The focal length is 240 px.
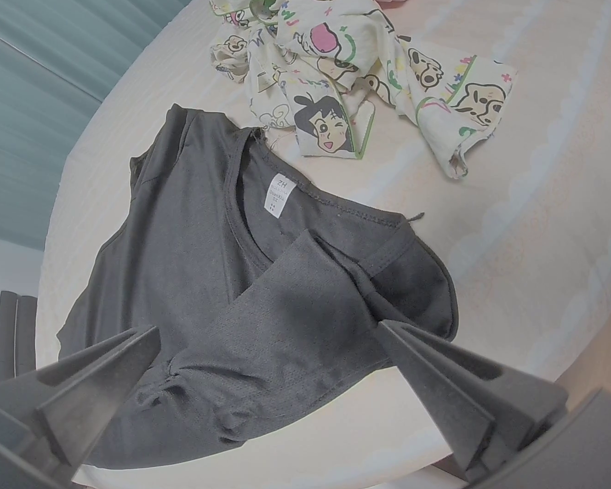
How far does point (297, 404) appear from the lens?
14.2cm

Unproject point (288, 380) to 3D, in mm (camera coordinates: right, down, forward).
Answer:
(-8, 89, 147)

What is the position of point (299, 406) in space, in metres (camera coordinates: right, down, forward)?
(0.000, 0.104, 0.141)

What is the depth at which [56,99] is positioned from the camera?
0.758 meters

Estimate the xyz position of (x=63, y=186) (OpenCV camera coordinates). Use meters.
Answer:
(-1.001, -0.210, 0.656)

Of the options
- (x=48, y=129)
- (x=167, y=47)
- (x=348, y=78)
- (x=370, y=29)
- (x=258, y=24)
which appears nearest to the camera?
(x=370, y=29)

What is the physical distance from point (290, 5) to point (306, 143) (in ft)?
0.400

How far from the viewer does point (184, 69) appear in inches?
14.59

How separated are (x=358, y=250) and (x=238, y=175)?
13.0 cm

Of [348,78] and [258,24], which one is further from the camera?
[258,24]

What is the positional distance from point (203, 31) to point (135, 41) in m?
1.026

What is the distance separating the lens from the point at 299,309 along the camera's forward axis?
6.09 inches

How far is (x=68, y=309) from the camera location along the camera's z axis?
0.338m

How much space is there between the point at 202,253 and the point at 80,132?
1.733m

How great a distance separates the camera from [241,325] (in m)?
0.165

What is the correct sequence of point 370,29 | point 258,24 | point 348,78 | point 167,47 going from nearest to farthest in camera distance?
point 370,29 → point 348,78 → point 258,24 → point 167,47

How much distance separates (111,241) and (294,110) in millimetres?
328

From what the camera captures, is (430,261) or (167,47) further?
(167,47)

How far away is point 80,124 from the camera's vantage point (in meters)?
0.974

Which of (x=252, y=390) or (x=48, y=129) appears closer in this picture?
(x=252, y=390)

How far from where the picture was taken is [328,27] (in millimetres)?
127

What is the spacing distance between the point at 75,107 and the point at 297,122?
1723 millimetres

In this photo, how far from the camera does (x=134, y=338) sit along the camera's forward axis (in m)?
0.069
